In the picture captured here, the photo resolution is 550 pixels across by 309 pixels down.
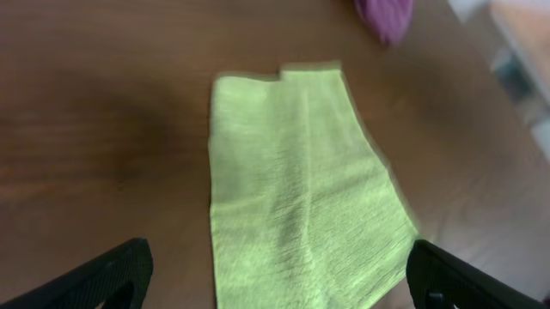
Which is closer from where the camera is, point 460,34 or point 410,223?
point 410,223

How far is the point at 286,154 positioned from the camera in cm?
33.5

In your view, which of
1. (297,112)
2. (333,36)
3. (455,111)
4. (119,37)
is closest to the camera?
(119,37)

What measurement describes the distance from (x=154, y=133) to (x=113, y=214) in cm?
8.2

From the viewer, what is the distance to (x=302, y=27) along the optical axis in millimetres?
442

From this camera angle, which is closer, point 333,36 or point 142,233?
point 142,233

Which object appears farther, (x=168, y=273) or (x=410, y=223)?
(x=410, y=223)

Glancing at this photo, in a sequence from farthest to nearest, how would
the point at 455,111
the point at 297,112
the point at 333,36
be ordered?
the point at 455,111
the point at 333,36
the point at 297,112

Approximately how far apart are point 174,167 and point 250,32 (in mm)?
225

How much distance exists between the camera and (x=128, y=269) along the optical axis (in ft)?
0.27

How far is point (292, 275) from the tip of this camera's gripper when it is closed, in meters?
0.20

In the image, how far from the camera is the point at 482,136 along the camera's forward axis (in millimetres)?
602

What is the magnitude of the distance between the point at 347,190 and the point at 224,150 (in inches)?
6.54

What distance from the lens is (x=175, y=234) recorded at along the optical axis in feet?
0.81

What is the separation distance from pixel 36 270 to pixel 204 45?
27.0cm

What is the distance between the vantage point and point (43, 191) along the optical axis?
0.21 metres

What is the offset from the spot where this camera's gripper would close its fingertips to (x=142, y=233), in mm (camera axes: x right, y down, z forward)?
(-112, 33, 139)

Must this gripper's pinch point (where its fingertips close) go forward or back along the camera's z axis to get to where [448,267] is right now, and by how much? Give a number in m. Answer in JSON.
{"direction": "back", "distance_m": 0.022}

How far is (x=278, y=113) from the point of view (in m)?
0.35

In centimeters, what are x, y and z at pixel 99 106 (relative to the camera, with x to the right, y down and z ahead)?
(-16.4, -4.5, 25.5)

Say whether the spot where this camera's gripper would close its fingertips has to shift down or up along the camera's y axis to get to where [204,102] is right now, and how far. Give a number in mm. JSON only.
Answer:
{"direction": "up", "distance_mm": 92}

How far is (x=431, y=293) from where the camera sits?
0.08m

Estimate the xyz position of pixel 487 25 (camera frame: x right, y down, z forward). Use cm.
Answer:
(72.2, -44.5, 94.5)

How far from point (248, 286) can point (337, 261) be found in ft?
0.36

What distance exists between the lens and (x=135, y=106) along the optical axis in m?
0.27

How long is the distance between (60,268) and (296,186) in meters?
0.22

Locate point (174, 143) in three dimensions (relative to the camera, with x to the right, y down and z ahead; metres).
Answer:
(-0.101, -0.011, 0.276)
